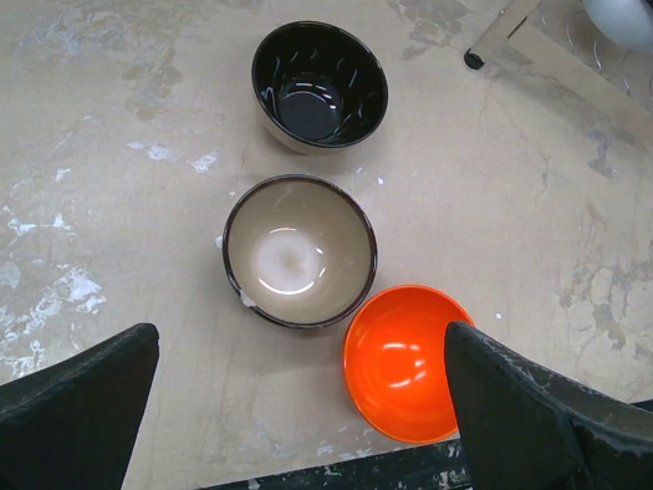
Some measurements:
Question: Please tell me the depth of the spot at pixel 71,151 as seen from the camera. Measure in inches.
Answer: Approximately 14.7 in.

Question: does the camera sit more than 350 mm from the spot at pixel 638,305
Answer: Yep.

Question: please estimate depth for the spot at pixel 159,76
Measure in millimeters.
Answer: Approximately 410 mm.

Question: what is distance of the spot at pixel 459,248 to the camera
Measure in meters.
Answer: Approximately 0.449 m.

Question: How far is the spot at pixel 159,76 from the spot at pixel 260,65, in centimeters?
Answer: Approximately 9.5 cm.

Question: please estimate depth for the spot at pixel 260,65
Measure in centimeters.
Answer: Approximately 37.8 cm.

